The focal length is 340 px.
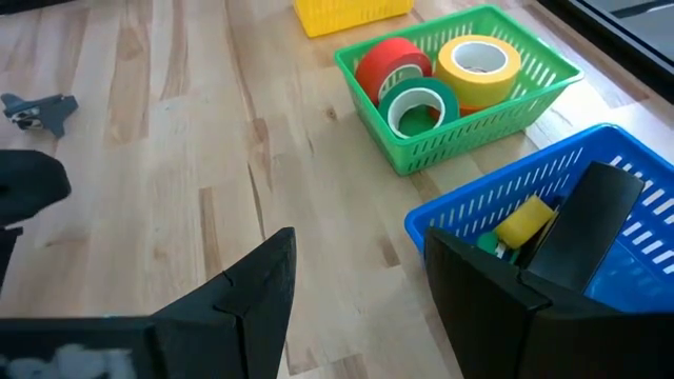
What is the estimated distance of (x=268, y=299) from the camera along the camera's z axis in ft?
0.244

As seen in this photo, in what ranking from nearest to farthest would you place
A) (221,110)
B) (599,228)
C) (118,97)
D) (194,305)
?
(194,305) → (599,228) → (221,110) → (118,97)

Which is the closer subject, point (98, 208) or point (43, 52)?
point (98, 208)

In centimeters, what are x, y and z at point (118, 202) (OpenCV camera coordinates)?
(-17.8, 1.2, 28.1)

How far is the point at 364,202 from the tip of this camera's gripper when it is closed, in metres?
0.152

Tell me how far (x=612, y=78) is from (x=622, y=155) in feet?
0.516

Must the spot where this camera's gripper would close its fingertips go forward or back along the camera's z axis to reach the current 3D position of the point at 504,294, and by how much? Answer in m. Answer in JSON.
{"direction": "back", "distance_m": 0.041}

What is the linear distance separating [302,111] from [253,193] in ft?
0.318

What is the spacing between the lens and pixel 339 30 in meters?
0.388

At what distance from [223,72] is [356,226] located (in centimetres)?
23.5

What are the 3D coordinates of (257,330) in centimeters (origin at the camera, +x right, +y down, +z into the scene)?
(-1.5, 2.8, 6.8)

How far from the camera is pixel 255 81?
1.161 ft

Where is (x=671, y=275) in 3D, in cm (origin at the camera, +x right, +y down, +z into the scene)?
(20.1, 5.2, 20.3)

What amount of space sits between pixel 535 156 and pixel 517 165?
1.3 cm

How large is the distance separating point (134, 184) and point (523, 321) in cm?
30.8

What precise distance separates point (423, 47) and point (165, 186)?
9.90 inches

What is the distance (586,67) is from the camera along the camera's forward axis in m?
0.322

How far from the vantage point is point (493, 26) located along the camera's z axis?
29.5cm

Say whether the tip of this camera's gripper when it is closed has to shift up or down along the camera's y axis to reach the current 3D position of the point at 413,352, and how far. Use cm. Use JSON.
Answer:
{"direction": "down", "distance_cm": 7.8}

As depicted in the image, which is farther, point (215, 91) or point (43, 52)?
point (43, 52)

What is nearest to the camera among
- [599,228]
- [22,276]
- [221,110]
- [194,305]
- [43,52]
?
[194,305]

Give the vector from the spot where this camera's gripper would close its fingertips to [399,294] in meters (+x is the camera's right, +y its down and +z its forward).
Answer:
(0.031, 0.050, 0.112)

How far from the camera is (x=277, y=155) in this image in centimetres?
29.5

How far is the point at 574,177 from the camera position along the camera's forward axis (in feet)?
0.764

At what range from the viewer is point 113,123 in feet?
1.105

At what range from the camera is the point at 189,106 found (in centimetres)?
34.2

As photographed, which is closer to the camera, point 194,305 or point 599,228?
point 194,305
